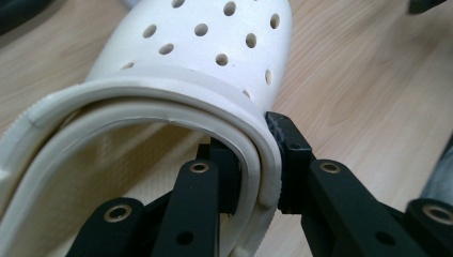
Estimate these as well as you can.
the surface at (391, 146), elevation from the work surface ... 0.0cm.
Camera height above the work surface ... 20.9cm.
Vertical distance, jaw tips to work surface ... 10.7cm.
